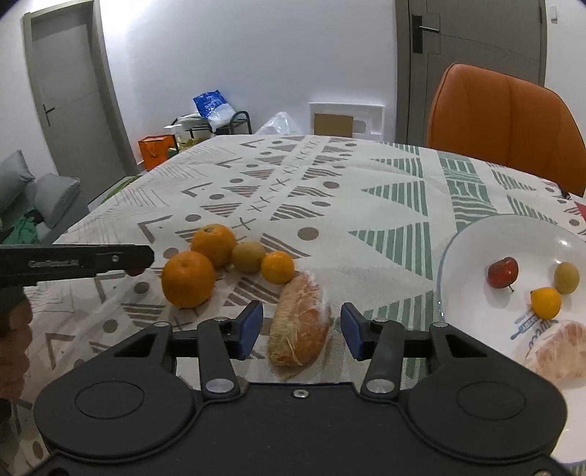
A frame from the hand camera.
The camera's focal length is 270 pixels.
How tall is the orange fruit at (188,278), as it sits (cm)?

about 3.2 centimetres

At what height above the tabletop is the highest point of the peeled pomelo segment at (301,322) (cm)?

about 4.5 centimetres

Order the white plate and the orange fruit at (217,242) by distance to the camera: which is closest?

the white plate

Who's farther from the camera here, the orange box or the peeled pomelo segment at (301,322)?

the orange box

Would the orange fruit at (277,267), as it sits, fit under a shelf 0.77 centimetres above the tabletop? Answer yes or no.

no

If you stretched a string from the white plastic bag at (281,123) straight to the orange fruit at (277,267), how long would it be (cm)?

about 153.9 centimetres

